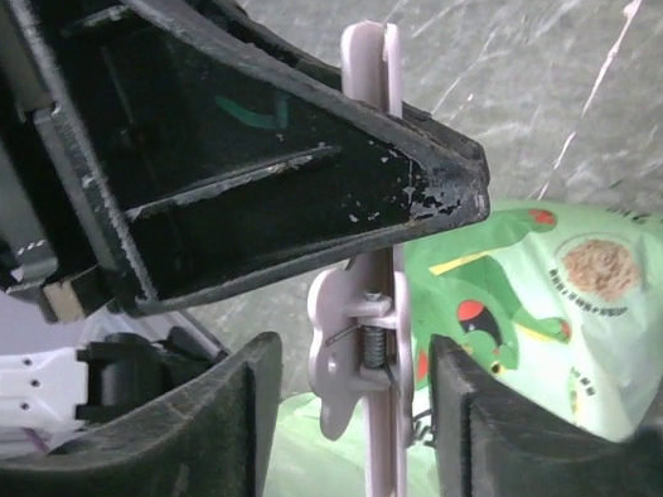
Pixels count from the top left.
finger-to-green litter bag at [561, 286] gap: 17.7 cm
